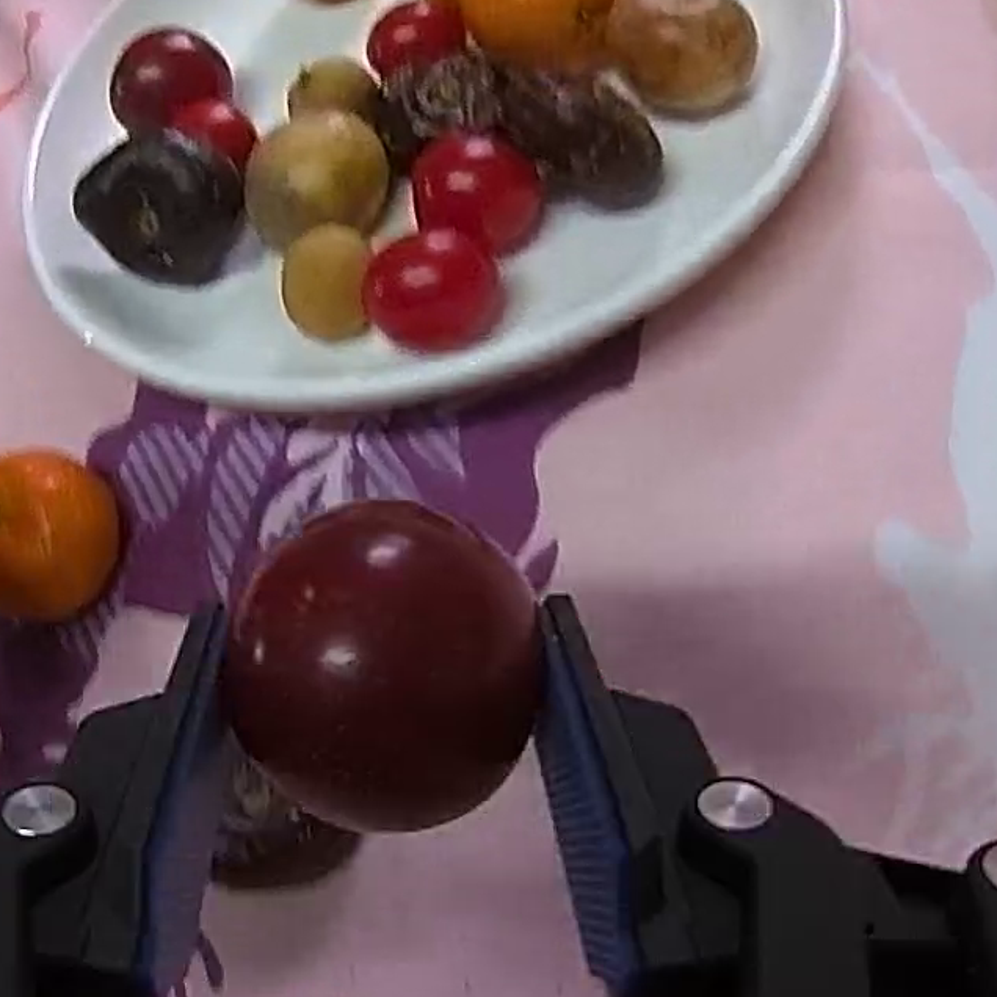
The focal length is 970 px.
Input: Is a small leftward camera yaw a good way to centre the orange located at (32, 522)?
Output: Yes
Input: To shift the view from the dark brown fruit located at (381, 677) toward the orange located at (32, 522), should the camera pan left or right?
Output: Left
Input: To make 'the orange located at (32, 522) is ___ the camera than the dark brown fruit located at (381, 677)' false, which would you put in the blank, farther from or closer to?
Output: Closer to
